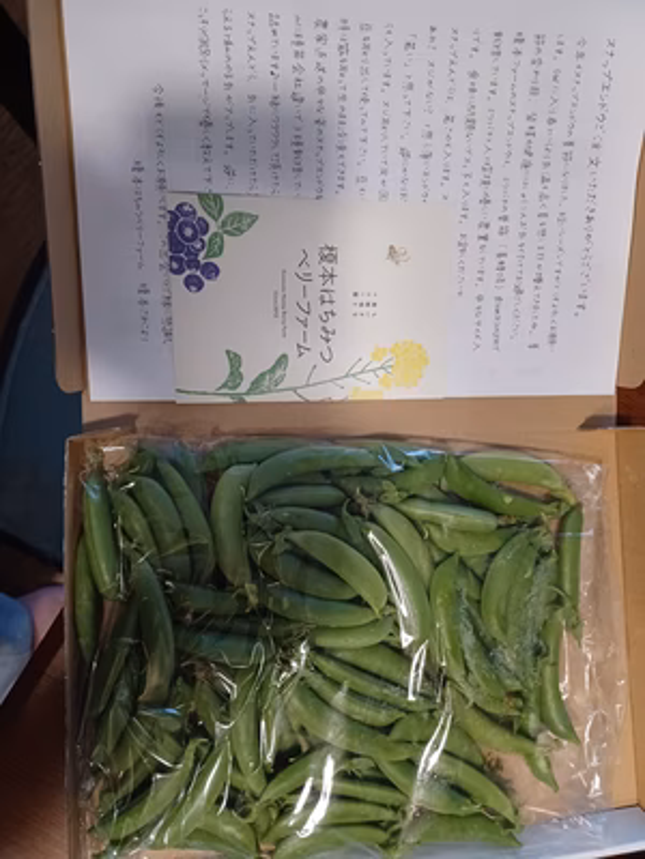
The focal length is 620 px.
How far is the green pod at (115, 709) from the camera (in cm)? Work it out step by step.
Edge pixels: (140, 662), (93, 764)
Real span ≈ 5.9 cm
Apparent span = √((140 - 93)² + (764 - 662)²) = 112 px
Distance = focal length × real span / apparent span = 620 × 5.9 / 112 = 32.7 cm
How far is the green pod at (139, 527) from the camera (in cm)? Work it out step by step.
Edge pixels: (114, 486), (159, 569)
Real span ≈ 5.1 cm
Apparent span = √((159 - 114)² + (569 - 486)²) = 94 px
Distance = focal length × real span / apparent span = 620 × 5.1 / 94 = 33.6 cm
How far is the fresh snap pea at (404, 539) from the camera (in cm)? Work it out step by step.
Edge pixels: (371, 504), (430, 581)
Real span ≈ 5.2 cm
Apparent span = √((430 - 371)² + (581 - 504)²) = 97 px
Distance = focal length × real span / apparent span = 620 × 5.2 / 97 = 33.2 cm
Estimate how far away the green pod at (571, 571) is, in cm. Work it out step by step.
Edge pixels: (577, 502), (575, 638)
Real span ≈ 7.7 cm
Apparent span = √((577 - 575)² + (638 - 502)²) = 136 px
Distance = focal length × real span / apparent span = 620 × 7.7 / 136 = 35.1 cm
